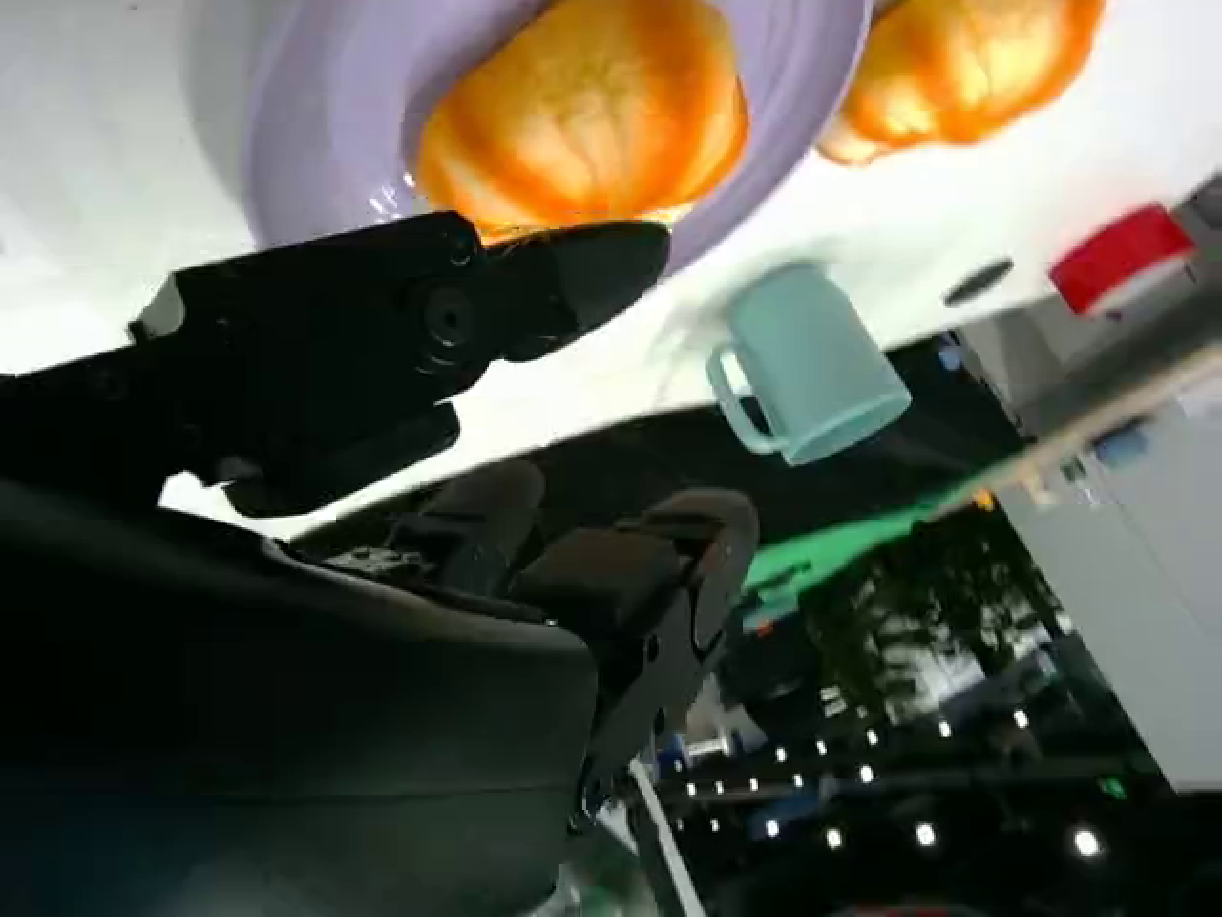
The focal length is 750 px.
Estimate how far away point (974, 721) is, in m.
4.172
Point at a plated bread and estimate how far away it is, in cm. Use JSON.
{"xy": [583, 107], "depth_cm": 19.3}
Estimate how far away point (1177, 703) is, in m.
2.164
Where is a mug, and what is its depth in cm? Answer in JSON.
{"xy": [812, 381], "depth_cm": 40.0}
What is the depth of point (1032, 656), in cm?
407.7
